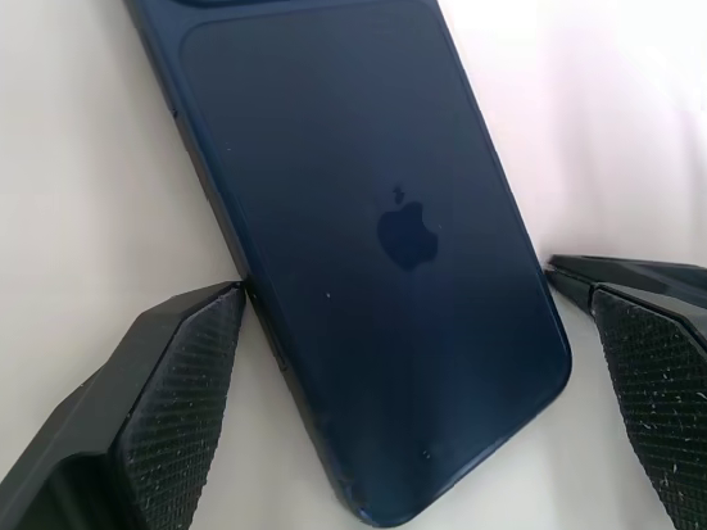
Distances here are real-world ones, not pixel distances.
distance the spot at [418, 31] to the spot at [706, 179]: 18.2 centimetres
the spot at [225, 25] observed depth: 9.6 centimetres
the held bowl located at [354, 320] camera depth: no held bowl visible
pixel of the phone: [372, 227]
